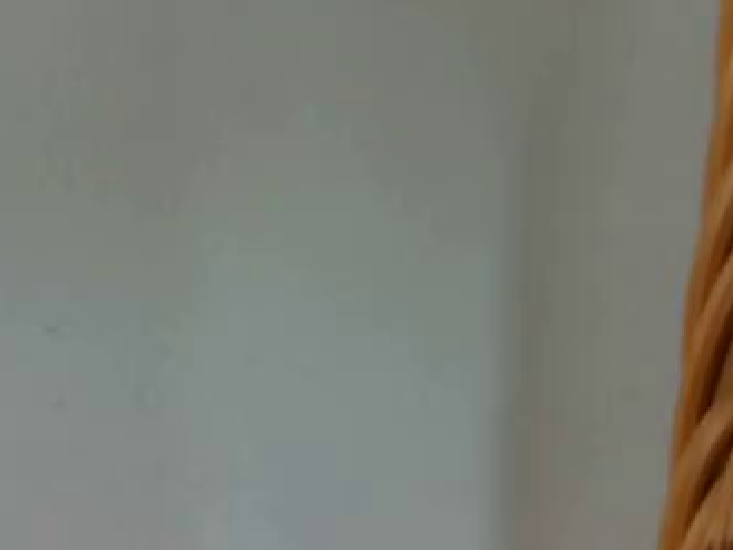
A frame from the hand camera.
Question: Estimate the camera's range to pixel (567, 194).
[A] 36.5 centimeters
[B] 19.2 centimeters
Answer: B

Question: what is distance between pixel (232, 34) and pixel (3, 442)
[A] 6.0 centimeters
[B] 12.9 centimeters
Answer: A

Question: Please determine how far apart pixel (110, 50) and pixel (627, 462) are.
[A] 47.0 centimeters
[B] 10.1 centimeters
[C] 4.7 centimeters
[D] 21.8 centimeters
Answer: B

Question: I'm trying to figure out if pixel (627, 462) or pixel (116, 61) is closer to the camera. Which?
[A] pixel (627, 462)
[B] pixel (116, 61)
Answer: B

